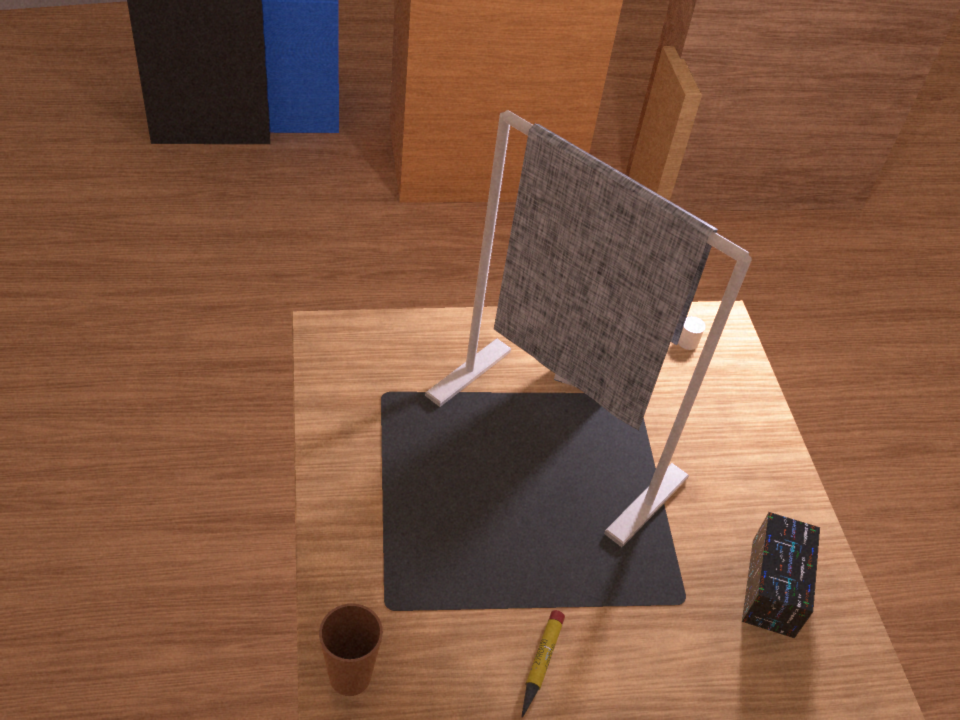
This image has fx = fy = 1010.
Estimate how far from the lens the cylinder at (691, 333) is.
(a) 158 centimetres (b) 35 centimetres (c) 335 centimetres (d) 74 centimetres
(a) 158 centimetres
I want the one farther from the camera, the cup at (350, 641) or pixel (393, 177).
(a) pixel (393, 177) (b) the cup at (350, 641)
(a) pixel (393, 177)
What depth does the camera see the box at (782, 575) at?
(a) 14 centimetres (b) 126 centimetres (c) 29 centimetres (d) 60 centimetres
(b) 126 centimetres
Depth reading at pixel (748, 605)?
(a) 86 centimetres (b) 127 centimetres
(b) 127 centimetres
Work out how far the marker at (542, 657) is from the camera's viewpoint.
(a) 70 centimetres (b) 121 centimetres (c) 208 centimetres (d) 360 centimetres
(b) 121 centimetres
